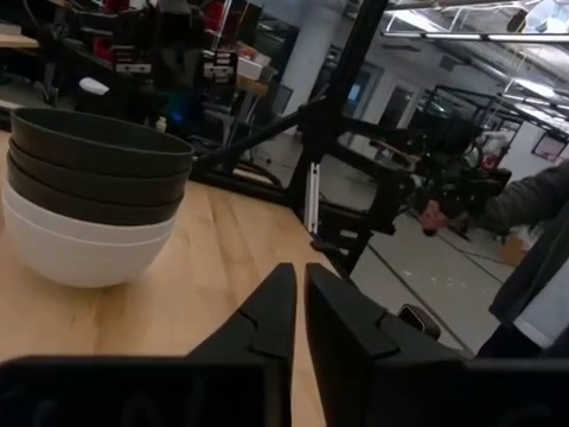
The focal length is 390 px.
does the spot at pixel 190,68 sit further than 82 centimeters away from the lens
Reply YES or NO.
NO
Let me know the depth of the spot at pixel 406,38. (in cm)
506.0 centimeters
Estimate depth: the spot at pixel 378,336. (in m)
0.065 meters
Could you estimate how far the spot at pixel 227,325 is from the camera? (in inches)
2.6 inches
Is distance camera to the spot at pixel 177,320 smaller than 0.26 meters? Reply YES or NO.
NO
